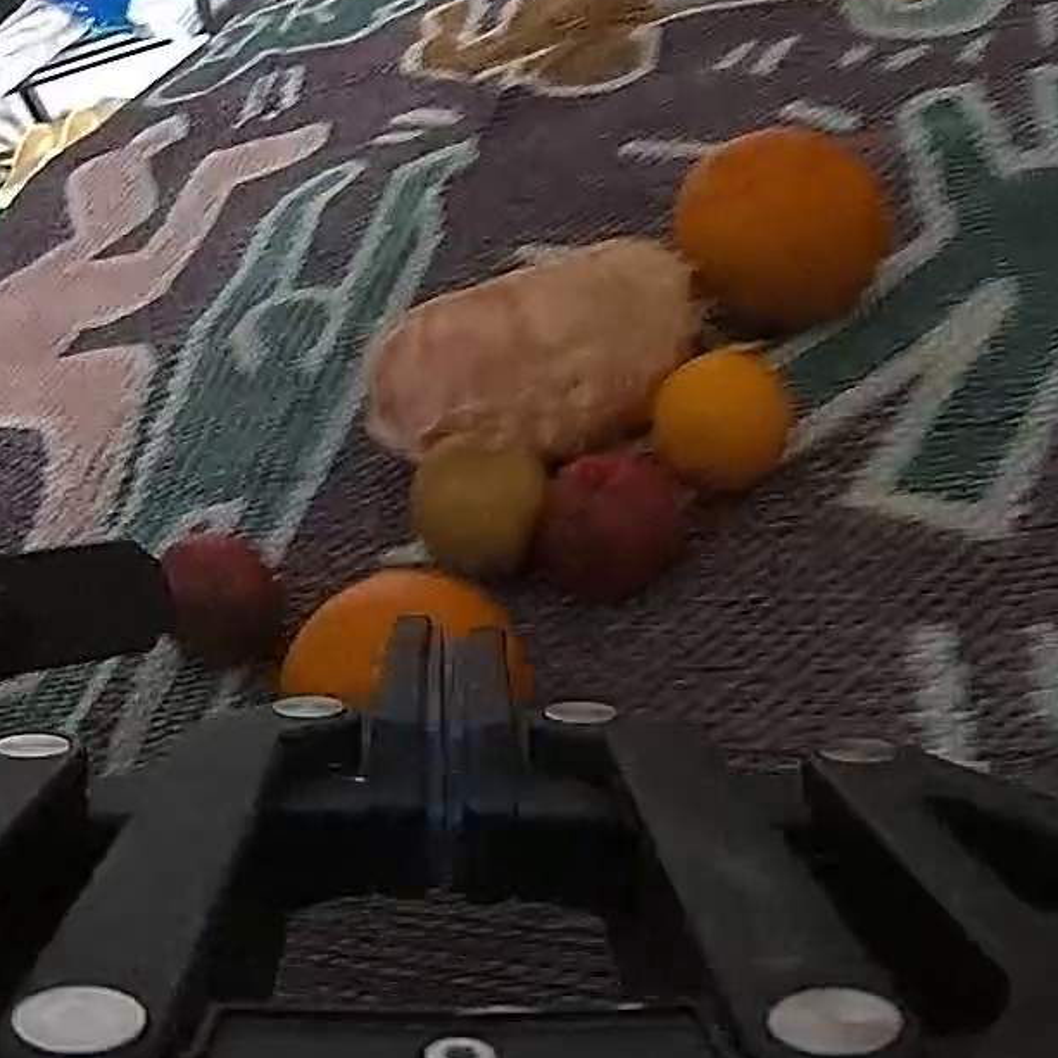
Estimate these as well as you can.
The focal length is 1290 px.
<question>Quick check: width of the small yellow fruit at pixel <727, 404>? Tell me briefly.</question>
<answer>Maybe 1 inch.</answer>
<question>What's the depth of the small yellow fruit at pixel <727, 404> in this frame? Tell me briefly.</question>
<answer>About 9 inches.</answer>
